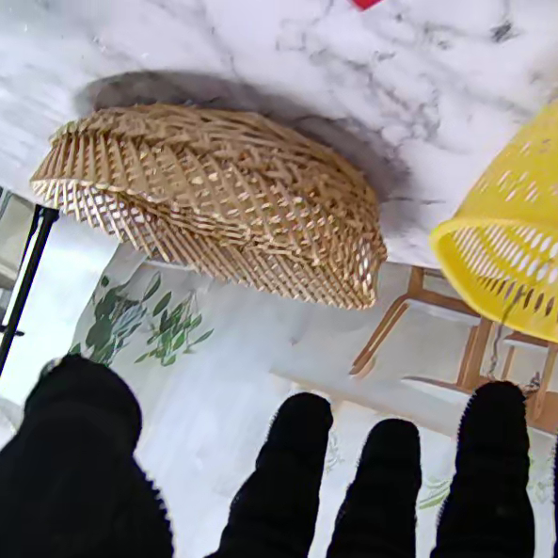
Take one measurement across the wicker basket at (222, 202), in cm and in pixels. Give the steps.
Actual size ≈ 25.2 cm
Edges: (52, 138), (383, 242)
Apparent size = √((383 - 52)² + (242 - 138)²) = 347 px
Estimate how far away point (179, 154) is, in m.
0.295
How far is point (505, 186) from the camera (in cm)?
17.7
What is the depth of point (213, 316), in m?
0.957
